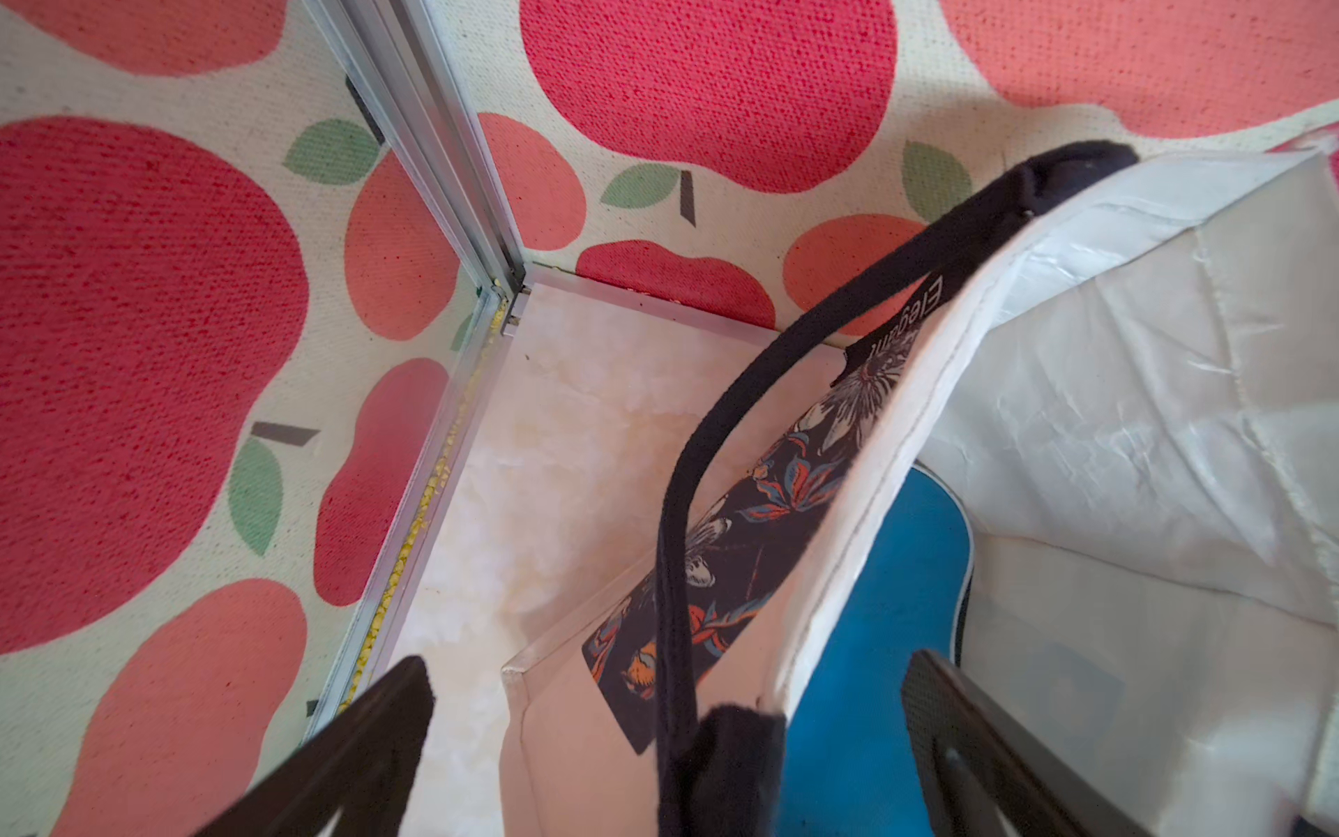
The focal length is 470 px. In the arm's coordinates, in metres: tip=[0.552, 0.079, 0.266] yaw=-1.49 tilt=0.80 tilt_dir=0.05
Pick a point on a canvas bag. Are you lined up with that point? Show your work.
Canvas bag: pixel (1160, 199)
Spot straight below the gripper: (650, 608)
Gap right in the image ≈ 0.164 m
Gap up in the image ≈ 0.126 m
Image right, in the arm's axes = (cos(yaw), sin(yaw)) = (cos(-1.49), sin(-1.49)) = (0.081, -0.997)
Image up, in the arm's axes = (-sin(yaw), cos(yaw)) = (0.997, 0.081)
Move = gap right × image right + gap up × image up = 0.164 × (0.081, -0.997) + 0.126 × (0.997, 0.081) = (0.139, -0.153) m
Goal = tip + move = (0.552, 0.079) + (0.139, -0.153) = (0.691, -0.074) m
Length of the move = √(0.139² + (-0.153)²) = 0.207 m
Lined up (within 0.02 m)? 0.207 ≥ 0.02, so no
